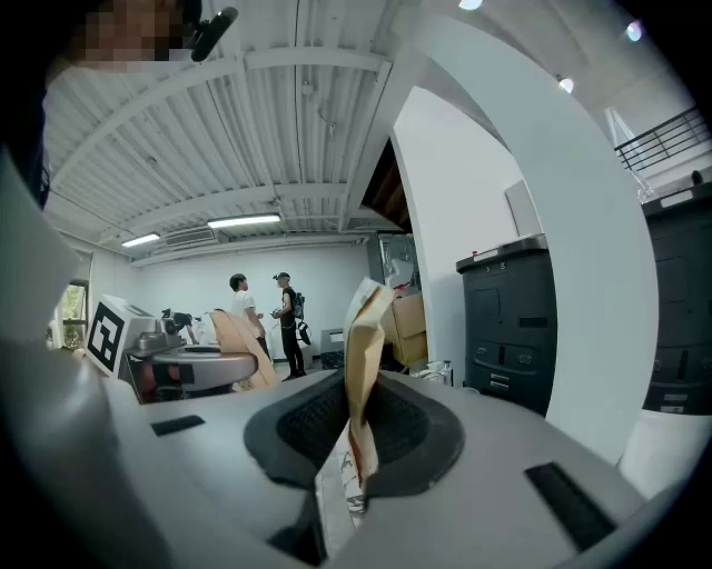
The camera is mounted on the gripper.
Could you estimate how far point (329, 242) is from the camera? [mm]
3726mm
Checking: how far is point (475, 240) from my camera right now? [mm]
1160mm
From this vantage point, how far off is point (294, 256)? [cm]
357.4cm
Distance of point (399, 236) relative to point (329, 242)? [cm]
209.8cm
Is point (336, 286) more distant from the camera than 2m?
yes
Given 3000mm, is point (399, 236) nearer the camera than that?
yes
